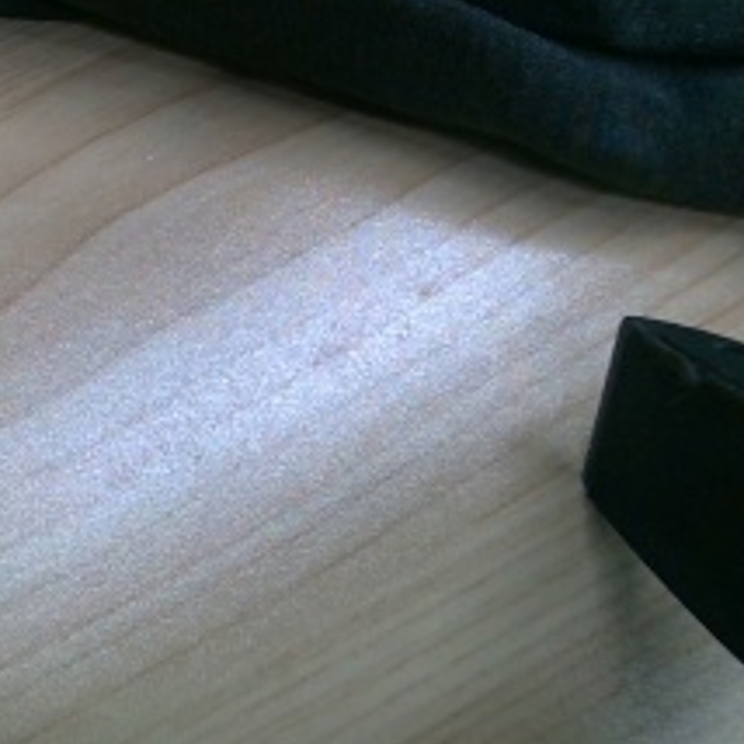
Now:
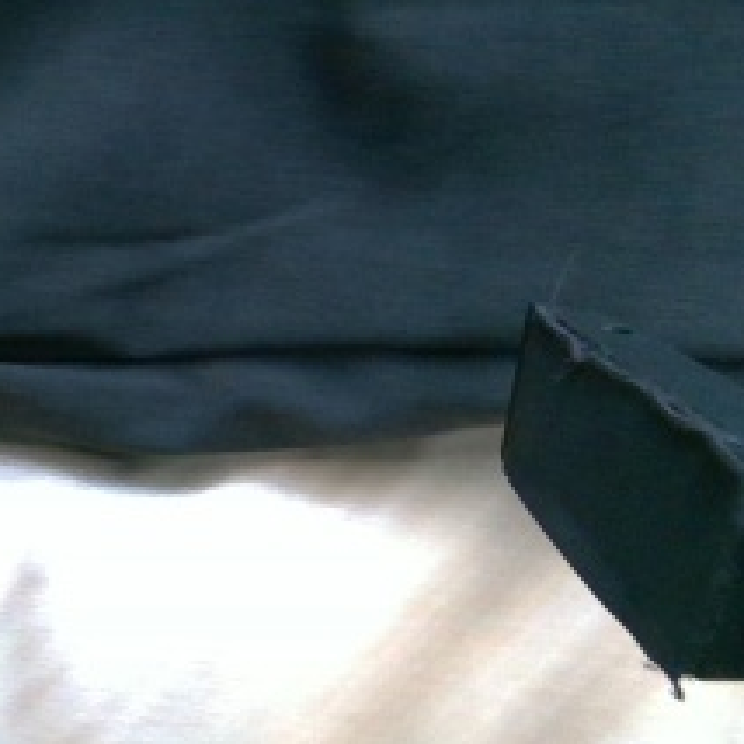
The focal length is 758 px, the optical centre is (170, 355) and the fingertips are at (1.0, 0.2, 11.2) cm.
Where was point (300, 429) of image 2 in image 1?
out of view
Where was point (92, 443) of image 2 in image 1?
[552, 151]
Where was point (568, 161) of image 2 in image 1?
out of view
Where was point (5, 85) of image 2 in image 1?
out of view
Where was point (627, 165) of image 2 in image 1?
out of view
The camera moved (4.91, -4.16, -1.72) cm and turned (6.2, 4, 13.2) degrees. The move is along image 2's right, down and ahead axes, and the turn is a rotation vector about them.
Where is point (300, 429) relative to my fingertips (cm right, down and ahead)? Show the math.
Same point in image 1: out of view, so can't triangulate
Depth by eye ≈ 12.1 cm
Right of the camera = (x - centre x) * depth / focal length = (300 - 170) * 12.1 / 758 = 2.1 cm
Down from the camera = (y - centre y) * depth / focal length = (429 - 355) * 12.1 / 758 = 1.2 cm
Offset = (right, down, depth) - fingertips = (2.1, 1.2, 12.1) - (1.0, 0.2, 11.2) = (1.1, 1.0, 0.9) cm
Would closing now pinch that exact spot? maybe
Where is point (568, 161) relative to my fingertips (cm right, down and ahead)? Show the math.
Same point in image 1: out of view, so can't triangulate
Depth by eye ≈ 12.1 cm
Right of the camera = (x - centre x) * depth / focal length = (568 - 170) * 12.1 / 758 = 6.4 cm
Down from the camera = (y - centre y) * depth / focal length = (161 - 355) * 12.1 / 758 = -3.1 cm
Offset = (right, down, depth) - fingertips = (6.4, -3.1, 12.1) - (1.0, 0.2, 11.2) = (5.4, -3.3, 0.9) cm
Would closing now pinch that exact spot? no
